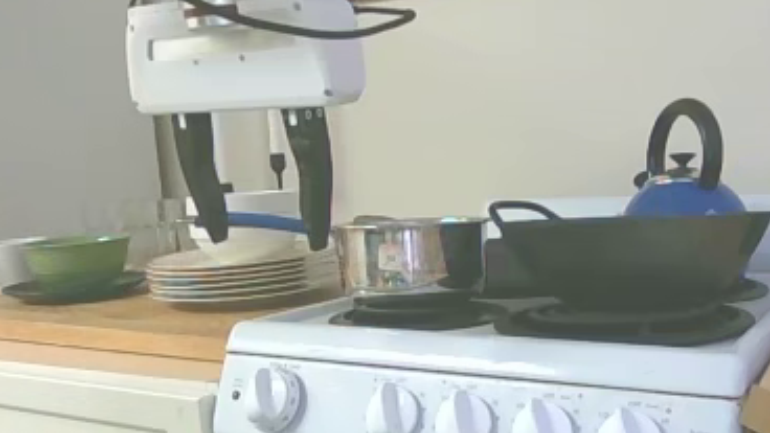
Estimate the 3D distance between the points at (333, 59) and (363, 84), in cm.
3.1
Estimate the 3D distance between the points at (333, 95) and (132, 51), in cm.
18.5
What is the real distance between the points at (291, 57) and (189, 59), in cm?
9.5
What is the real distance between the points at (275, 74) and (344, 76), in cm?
5.2
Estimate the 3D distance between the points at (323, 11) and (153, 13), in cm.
15.2
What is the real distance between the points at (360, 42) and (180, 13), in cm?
13.6
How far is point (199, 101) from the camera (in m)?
0.59
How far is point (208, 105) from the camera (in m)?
0.59
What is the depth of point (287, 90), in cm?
55.1
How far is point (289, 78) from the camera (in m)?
0.55
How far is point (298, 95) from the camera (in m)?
0.55
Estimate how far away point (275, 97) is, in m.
0.56
